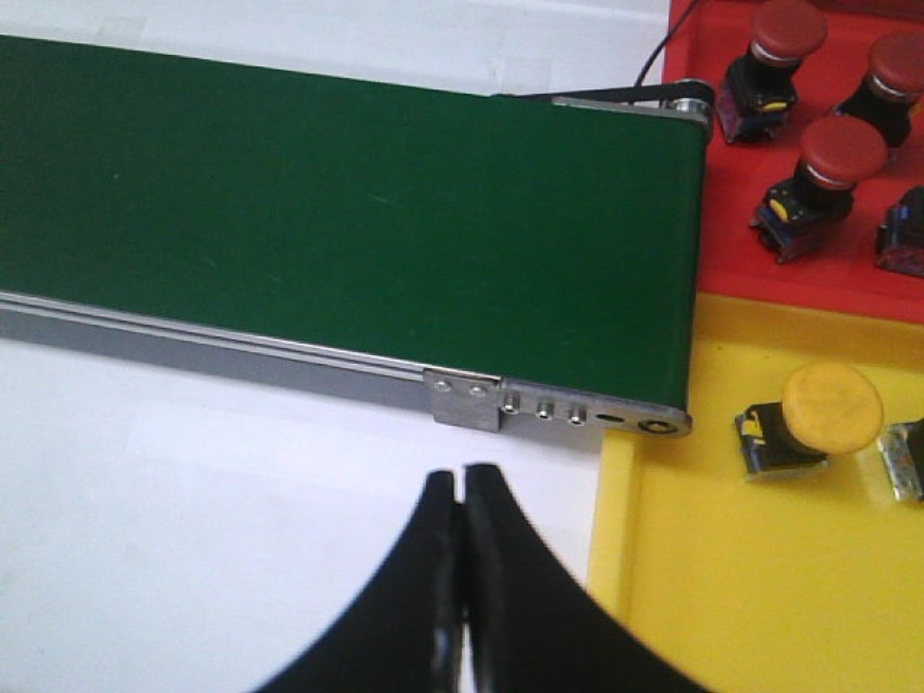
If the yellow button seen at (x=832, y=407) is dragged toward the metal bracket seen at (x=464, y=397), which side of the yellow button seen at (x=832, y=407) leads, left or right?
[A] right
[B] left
B

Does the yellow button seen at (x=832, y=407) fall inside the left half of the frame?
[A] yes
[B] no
B

